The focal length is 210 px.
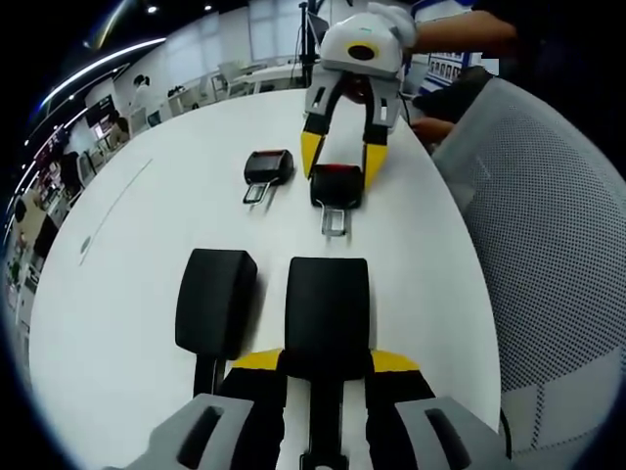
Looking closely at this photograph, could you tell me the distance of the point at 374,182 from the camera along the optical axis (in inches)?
8.81

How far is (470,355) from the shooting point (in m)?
0.116

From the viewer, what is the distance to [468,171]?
0.717 ft

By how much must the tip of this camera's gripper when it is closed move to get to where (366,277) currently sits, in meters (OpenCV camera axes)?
(0.022, -0.042, 0.000)

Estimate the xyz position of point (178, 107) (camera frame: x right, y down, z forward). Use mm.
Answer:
(-2314, -2306, 2148)

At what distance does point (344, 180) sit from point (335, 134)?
0.162m

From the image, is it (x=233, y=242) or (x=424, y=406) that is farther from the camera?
(x=233, y=242)

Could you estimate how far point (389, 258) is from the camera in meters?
0.167

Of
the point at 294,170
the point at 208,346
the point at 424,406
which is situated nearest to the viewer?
the point at 424,406

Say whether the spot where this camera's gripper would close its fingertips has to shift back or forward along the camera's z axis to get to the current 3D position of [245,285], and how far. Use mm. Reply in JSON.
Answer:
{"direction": "forward", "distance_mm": 20}

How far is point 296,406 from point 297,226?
0.148m

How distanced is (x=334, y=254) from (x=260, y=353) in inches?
3.97

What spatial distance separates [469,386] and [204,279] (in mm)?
212

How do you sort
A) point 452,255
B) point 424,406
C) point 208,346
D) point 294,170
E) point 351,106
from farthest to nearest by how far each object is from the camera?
point 351,106, point 294,170, point 452,255, point 208,346, point 424,406

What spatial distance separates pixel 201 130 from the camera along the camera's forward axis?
0.367 metres

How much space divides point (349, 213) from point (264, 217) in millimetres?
83

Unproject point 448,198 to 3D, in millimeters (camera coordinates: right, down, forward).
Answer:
(155, -62, 212)

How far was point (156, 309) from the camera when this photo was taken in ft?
0.459

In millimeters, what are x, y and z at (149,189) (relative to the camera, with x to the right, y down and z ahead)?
(-289, -101, 247)

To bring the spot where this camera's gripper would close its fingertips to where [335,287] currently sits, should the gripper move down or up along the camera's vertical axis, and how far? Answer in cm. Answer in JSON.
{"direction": "up", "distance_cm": 3.8}

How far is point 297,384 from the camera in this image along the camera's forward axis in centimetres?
11.5

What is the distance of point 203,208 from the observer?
0.208 metres

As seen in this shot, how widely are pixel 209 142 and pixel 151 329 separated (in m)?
0.339

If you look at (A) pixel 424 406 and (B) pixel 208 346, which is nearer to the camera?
(A) pixel 424 406

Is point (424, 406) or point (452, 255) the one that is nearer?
point (424, 406)

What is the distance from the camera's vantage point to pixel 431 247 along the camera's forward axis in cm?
17.3

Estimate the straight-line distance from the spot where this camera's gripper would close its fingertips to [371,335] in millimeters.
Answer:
36
